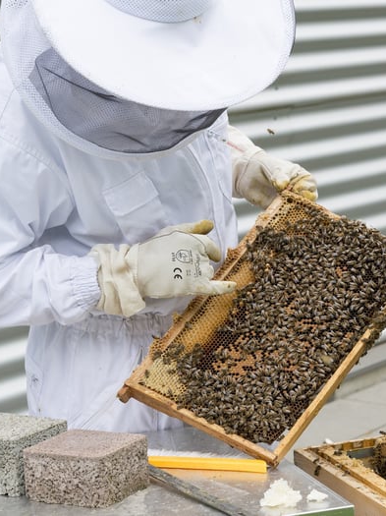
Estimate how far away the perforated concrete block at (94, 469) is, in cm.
218.8
